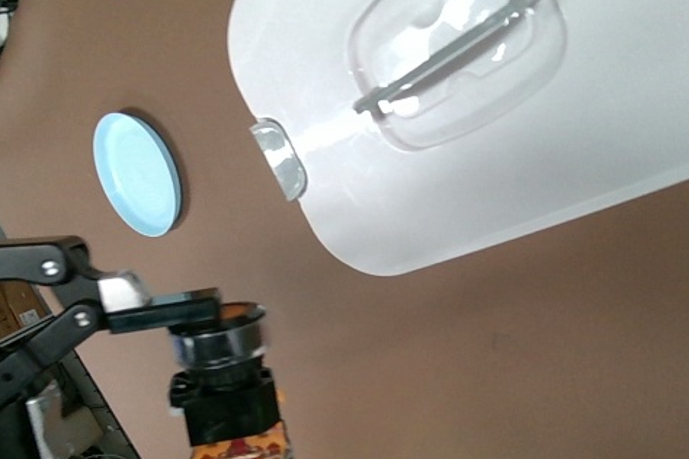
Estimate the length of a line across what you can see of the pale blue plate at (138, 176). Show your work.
Real size ≈ 18.3 cm
Edges: (108, 115), (166, 230)
Size in pixels = √((166 - 108)² + (230 - 115)²) = 129 px
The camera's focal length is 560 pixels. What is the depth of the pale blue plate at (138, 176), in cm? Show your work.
Depth = focal length × real size / size in pixels = 560 × 18.3 / 129 = 79.4 cm
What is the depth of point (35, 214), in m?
1.16
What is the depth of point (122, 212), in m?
0.90
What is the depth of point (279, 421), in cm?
25.0
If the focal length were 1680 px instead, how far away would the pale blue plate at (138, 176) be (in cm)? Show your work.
Depth = focal length × real size / size in pixels = 1680 × 18.3 / 129 = 238.3 cm
